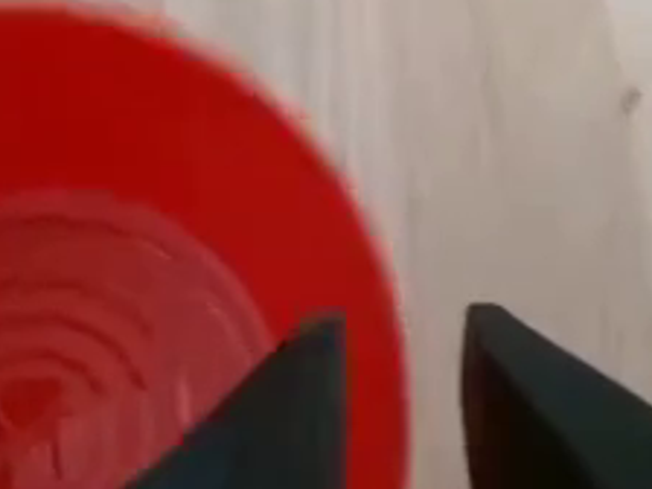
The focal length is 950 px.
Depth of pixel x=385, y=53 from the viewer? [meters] 0.187 meters
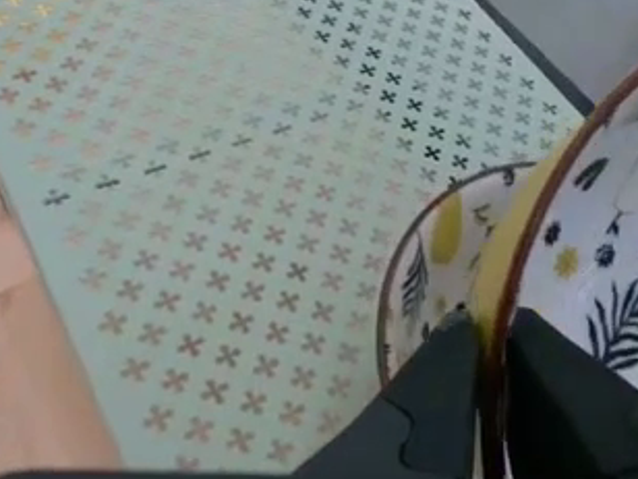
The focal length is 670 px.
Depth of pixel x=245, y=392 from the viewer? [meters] 0.198 meters
